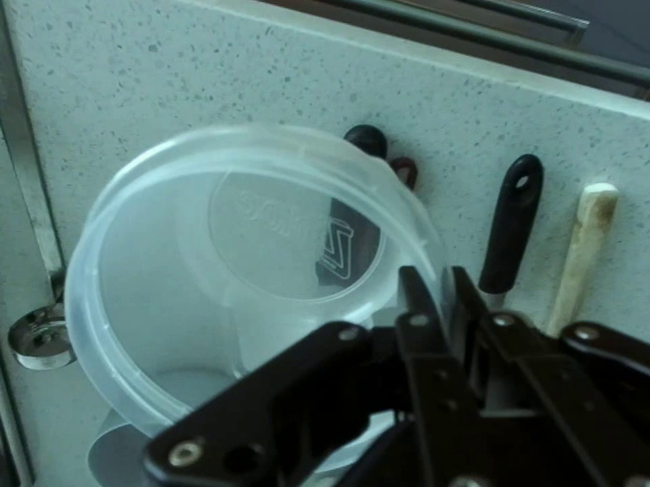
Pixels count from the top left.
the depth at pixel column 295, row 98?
The camera is 30.1 cm from pixel column 295, row 98.
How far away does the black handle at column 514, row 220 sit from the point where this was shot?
It's 32.6 cm away.
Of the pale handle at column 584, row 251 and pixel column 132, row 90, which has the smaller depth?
Pixel column 132, row 90 is nearer the lens.
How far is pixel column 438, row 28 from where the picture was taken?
34.1 cm.
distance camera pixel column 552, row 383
Depth: 9.3 cm.
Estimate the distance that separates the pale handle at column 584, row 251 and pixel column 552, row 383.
It's about 29.3 cm.
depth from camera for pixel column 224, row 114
The camera is 30.8 cm from pixel column 224, row 114.
